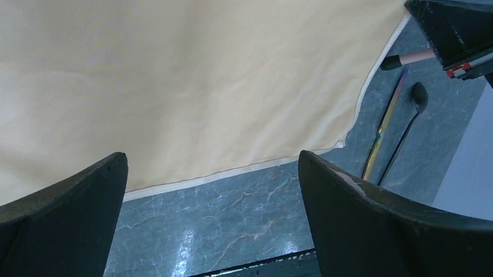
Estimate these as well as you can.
Query: To bring the iridescent knife at (x=383, y=125) within the gripper's grasp, should the gripper travel toward the camera image's right side?
Result: Yes
Query: Scanning the gripper right-to-left across the camera view, does it line up with the iridescent knife at (x=383, y=125) before or after crossing where it is now?
Result: Before
